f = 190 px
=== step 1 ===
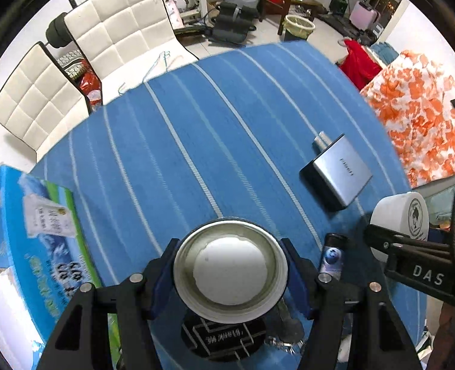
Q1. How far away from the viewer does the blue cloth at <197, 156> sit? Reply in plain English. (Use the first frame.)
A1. Close to 0.186 m.

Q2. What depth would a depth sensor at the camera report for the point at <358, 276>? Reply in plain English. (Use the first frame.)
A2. Close to 0.159 m.

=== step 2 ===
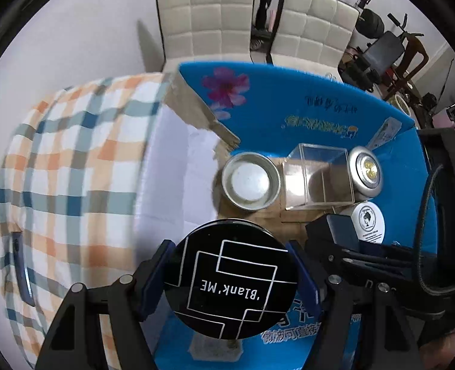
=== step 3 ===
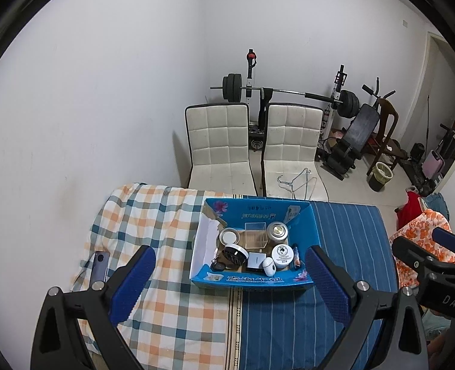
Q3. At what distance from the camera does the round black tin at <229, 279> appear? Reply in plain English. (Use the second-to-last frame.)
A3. 0.087 m or so.

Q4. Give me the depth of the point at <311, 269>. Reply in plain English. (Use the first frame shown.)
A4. I'd estimate 0.078 m.

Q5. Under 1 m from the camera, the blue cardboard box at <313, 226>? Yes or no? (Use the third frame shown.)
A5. Yes

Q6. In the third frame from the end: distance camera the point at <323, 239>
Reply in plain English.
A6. About 0.170 m from the camera.

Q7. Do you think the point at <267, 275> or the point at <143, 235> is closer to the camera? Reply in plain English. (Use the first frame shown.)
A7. The point at <267, 275> is the nearer one.

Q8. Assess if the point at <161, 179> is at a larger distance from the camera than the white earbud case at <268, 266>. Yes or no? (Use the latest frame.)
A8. Yes

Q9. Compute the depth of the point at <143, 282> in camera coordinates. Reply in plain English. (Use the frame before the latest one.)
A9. Depth: 0.071 m.

